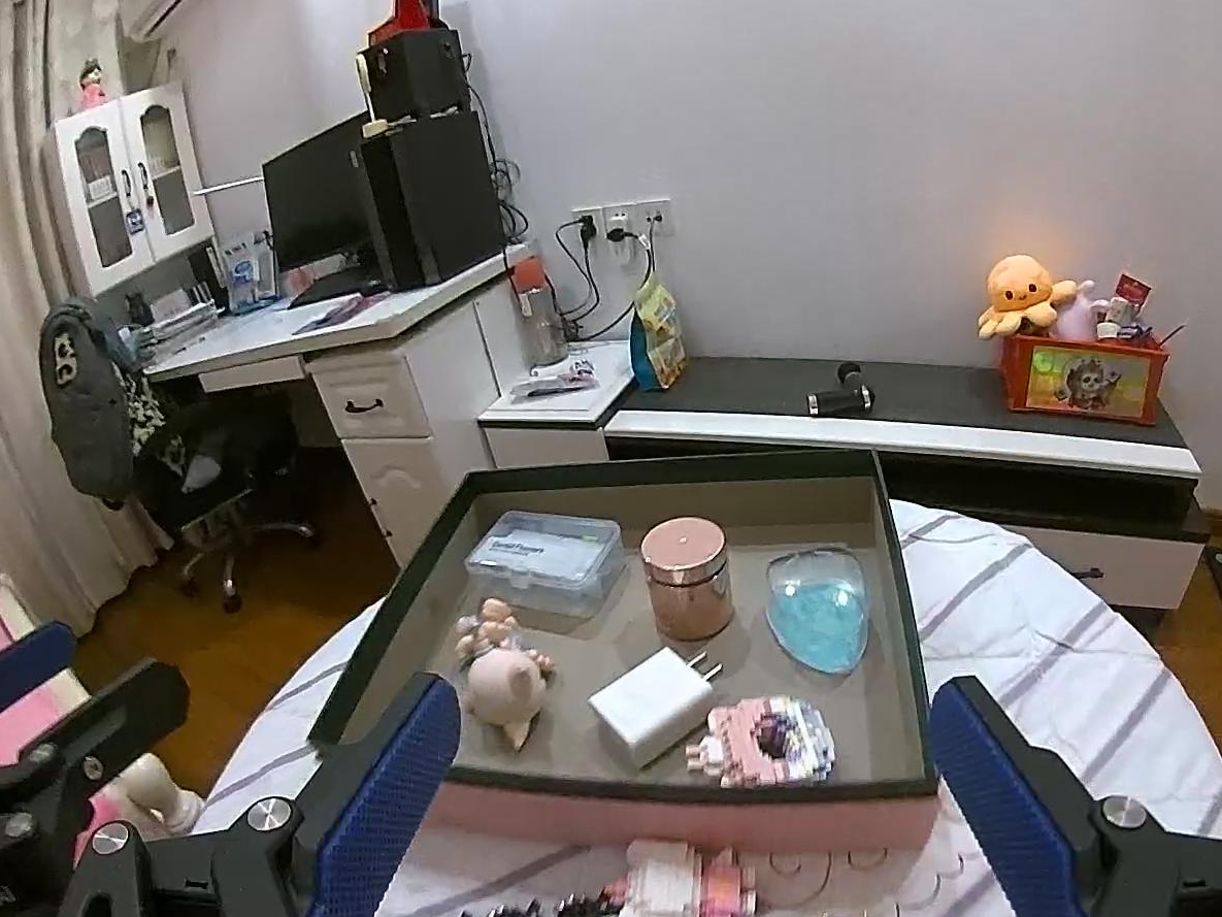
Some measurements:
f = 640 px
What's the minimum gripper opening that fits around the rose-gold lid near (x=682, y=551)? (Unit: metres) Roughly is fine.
0.04 metres
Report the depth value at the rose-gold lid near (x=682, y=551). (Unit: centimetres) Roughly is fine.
33 centimetres
